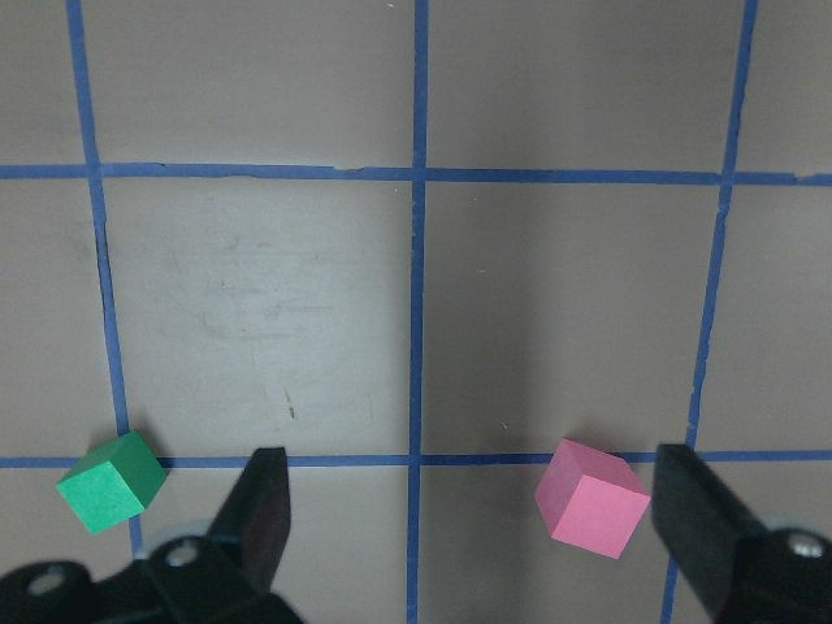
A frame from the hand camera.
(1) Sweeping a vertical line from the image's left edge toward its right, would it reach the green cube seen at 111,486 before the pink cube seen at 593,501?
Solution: yes
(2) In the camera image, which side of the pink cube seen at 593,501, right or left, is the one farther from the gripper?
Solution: right
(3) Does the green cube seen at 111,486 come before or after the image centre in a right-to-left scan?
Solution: after
